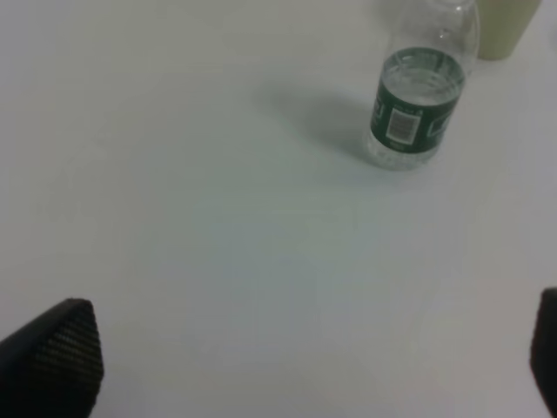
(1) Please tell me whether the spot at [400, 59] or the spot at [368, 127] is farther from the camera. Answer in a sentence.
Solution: Between the spot at [400, 59] and the spot at [368, 127], the more distant from the lens is the spot at [368, 127].
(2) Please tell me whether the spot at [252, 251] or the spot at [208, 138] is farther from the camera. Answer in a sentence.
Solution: Between the spot at [252, 251] and the spot at [208, 138], the more distant from the lens is the spot at [208, 138].
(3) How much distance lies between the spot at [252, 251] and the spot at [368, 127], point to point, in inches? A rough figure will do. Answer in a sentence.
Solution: Measured point to point, the spot at [252, 251] and the spot at [368, 127] are 6 inches apart.
